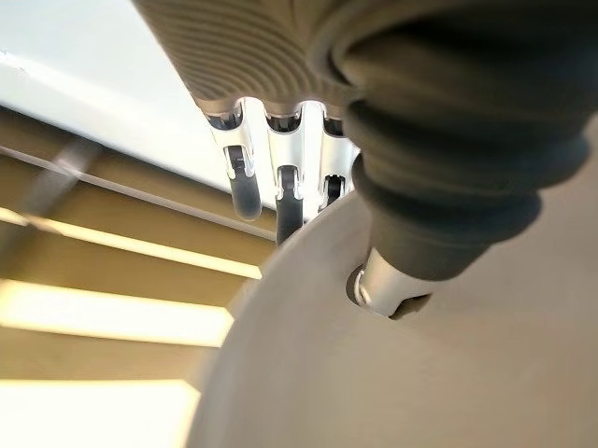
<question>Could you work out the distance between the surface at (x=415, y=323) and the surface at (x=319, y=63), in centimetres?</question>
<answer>9.9 cm</answer>
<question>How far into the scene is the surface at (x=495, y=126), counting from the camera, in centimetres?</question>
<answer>4.7 cm</answer>
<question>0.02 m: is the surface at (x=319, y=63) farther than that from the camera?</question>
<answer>yes</answer>
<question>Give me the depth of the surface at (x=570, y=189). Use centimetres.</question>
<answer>10.8 cm</answer>
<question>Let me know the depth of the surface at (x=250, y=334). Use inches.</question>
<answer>4.4 in</answer>
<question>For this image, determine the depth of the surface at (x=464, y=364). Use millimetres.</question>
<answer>111 mm</answer>
